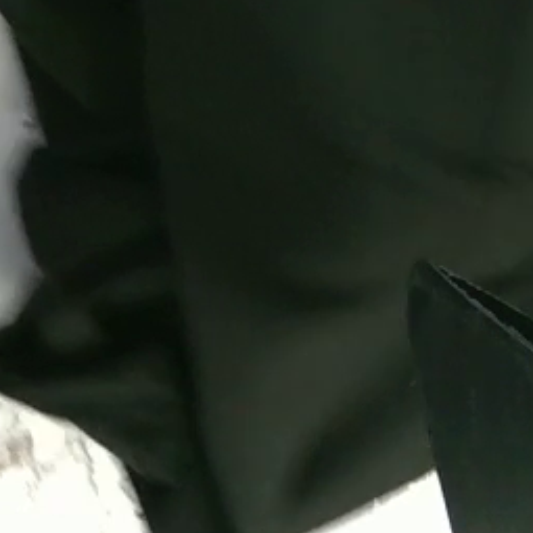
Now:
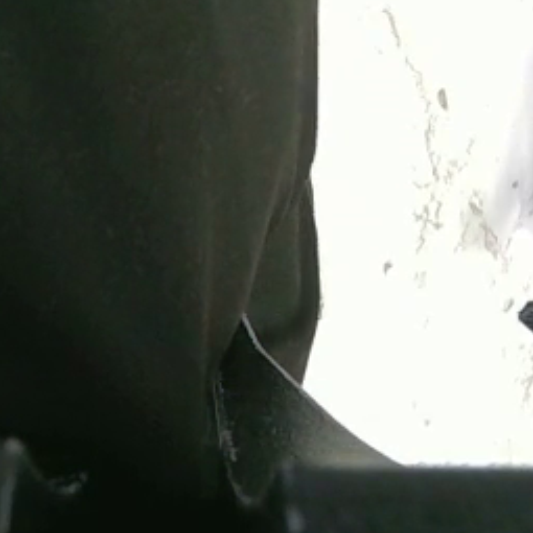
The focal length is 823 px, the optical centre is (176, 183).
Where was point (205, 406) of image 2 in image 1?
on the gripper
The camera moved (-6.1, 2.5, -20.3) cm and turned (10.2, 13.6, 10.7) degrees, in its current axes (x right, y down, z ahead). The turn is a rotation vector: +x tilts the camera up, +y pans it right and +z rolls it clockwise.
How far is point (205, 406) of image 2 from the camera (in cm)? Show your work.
In image 1: it moves with the camera, so can't triangulate
Estimated depth ≈ 8.5 cm
